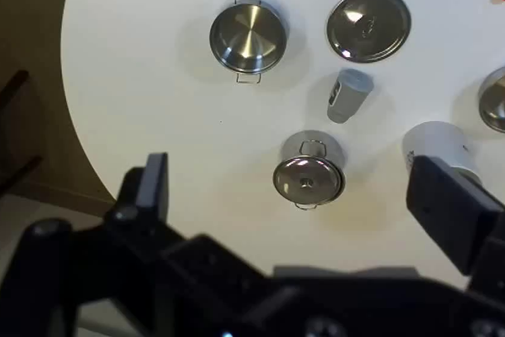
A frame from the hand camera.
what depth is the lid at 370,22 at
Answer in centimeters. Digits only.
55.8
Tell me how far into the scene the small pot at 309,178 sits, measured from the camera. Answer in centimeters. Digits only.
63.6
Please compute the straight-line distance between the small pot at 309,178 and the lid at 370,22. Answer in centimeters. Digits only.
22.8
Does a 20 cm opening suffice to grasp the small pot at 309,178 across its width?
Yes.
